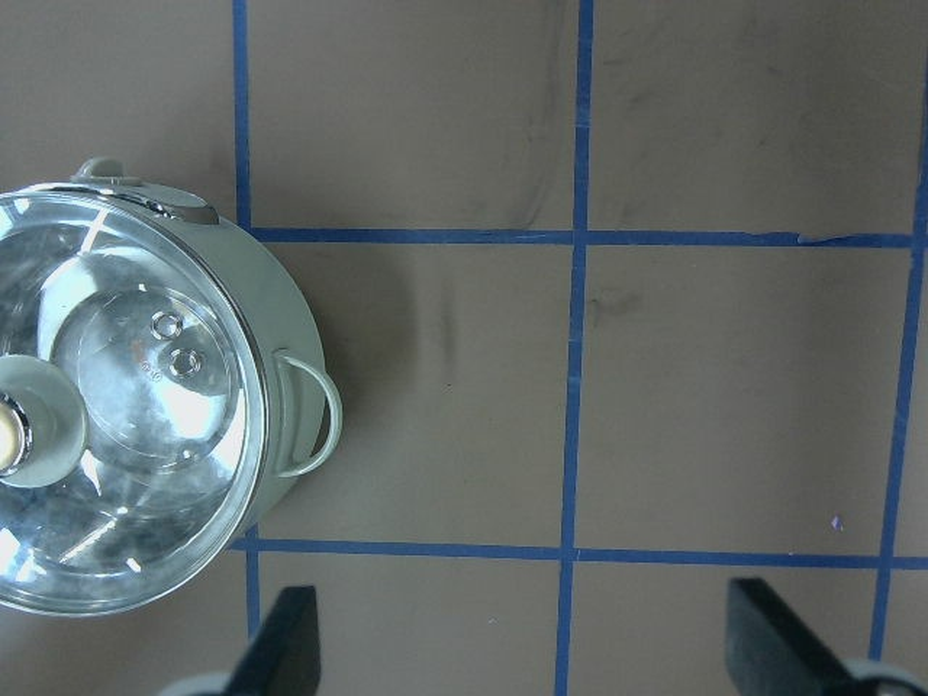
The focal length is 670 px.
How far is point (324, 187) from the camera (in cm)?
48.1
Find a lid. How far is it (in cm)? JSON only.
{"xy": [134, 390], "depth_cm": 44.8}
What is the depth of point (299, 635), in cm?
12.8
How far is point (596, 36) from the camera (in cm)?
46.0
